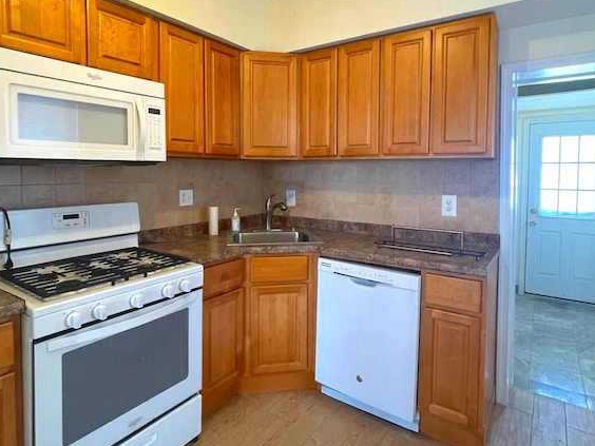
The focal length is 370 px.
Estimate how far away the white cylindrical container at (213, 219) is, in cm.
264.1
